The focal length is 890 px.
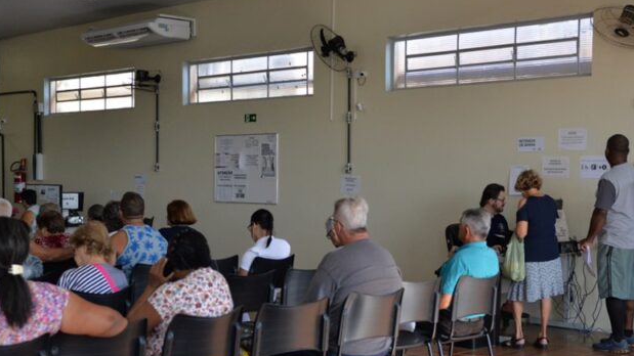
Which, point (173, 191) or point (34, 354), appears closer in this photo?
point (34, 354)

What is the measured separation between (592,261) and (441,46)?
2.43 meters

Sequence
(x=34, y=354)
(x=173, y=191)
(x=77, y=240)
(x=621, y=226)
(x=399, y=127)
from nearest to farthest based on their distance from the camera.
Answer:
(x=34, y=354) < (x=77, y=240) < (x=621, y=226) < (x=399, y=127) < (x=173, y=191)

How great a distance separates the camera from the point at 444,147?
8.21 meters

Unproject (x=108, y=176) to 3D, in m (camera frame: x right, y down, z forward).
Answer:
(-2.72, -0.02, 11.56)

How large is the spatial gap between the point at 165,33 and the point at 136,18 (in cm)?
124

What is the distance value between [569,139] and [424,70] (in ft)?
5.49

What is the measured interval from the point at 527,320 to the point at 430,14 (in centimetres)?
290

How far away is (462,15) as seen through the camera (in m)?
8.10

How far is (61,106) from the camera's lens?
12407 millimetres

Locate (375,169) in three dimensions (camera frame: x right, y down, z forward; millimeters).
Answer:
(567, -83, 8729)

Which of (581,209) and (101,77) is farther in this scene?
(101,77)

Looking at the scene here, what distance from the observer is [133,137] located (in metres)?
11.2

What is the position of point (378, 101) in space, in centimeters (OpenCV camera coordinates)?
(59, -74, 873)

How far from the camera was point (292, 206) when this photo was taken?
949cm

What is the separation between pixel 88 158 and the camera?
467 inches

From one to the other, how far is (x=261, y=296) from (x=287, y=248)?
3.33 feet

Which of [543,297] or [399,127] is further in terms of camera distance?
[399,127]

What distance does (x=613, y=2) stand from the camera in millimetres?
7191

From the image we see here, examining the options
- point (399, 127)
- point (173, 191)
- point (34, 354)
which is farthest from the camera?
point (173, 191)

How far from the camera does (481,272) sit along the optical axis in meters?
5.37

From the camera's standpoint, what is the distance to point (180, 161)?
10.7 meters

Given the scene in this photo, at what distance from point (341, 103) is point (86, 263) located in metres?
5.07
